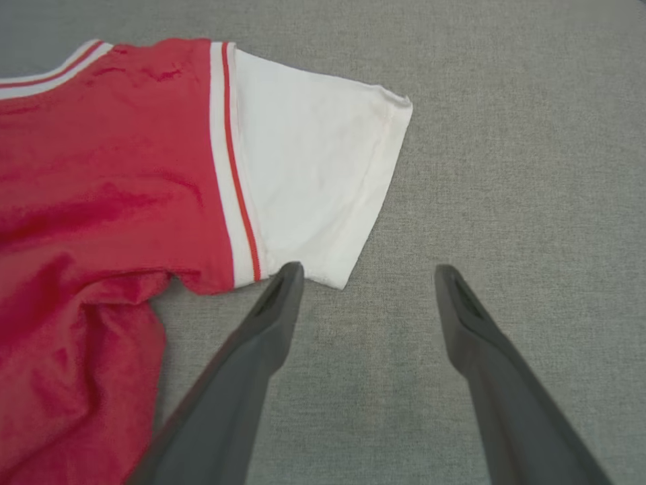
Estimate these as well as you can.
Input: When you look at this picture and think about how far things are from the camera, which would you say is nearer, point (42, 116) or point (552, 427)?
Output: Point (552, 427)
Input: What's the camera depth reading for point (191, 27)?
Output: Approximately 9.6 inches
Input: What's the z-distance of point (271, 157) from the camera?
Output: Approximately 8.2 inches
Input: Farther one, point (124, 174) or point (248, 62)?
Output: Point (248, 62)
